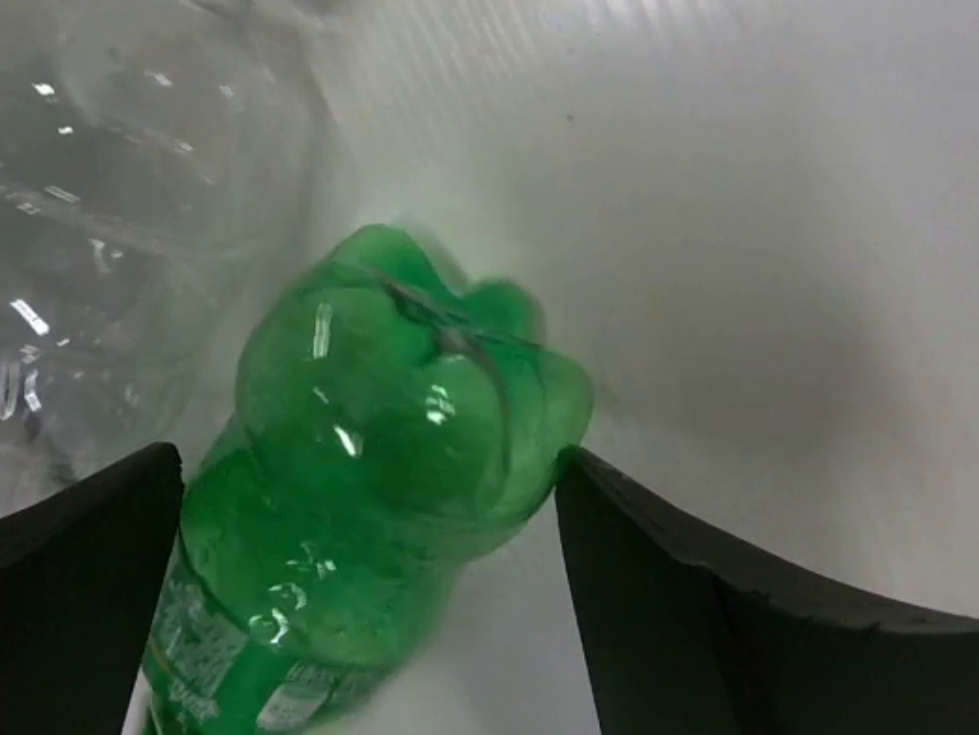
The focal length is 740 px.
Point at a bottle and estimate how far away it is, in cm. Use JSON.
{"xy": [397, 435], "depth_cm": 11.8}
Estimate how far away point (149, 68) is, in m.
0.164
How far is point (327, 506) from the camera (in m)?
0.128
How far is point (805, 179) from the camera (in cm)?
13.5
